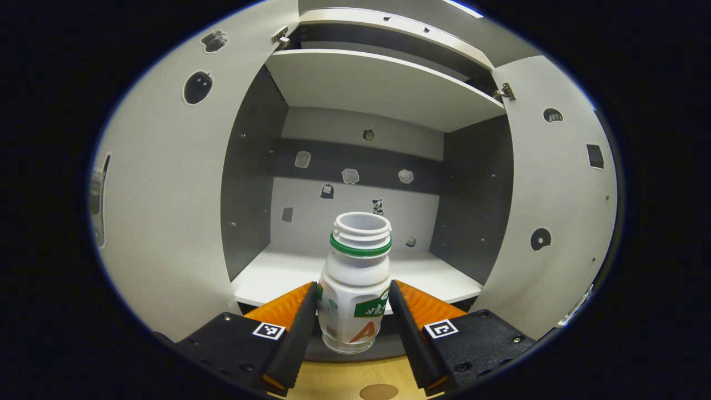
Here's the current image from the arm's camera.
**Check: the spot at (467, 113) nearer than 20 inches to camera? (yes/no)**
Yes.

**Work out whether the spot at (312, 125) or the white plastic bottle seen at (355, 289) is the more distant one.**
The spot at (312, 125).

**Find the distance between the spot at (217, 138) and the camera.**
5.5 inches.

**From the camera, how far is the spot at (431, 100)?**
11.6 inches.

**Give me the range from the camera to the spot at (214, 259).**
5.9 inches.

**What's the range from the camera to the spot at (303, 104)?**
15.2 inches.

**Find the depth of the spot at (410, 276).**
13.3 inches.

